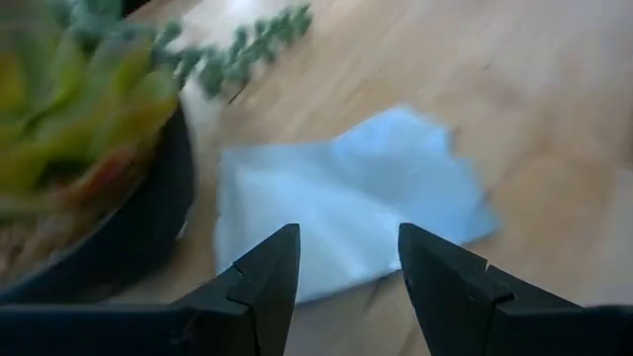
How far would I have to move to get from point (200, 280) to point (319, 255) in a straight line? Answer in millimetres. No need to be exact. Answer: 48 mm.
what is distance between point (444, 36) and point (325, 229)
Answer in millimetres. No need to be exact. Answer: 138 mm.
Camera-wise, point (596, 163) or point (325, 229), which is closer? Answer: Point (325, 229).
Has the white paper scrap at (345, 202) got more than 300 mm of space between it and the camera? Answer: No.
Between point (444, 36) and point (94, 179), which is further from where the shot was taken? Answer: Point (444, 36).
Could you work out the distance between the white paper scrap at (345, 202) and point (135, 18)? Answer in millimetres. No need to be exact. Answer: 175 mm.
What is the depth value of point (135, 18)? Answer in millimetres. No need to be exact. Answer: 189 mm.
